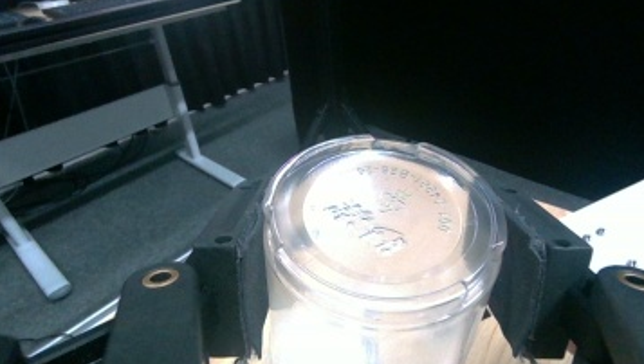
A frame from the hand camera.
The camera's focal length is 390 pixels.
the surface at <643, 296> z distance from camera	0.062 m
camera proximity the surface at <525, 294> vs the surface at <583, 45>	The surface at <525, 294>
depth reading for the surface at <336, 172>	0.095 m
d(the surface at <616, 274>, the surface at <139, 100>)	1.739 m
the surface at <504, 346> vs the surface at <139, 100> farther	The surface at <139, 100>
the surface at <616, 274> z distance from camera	0.067 m
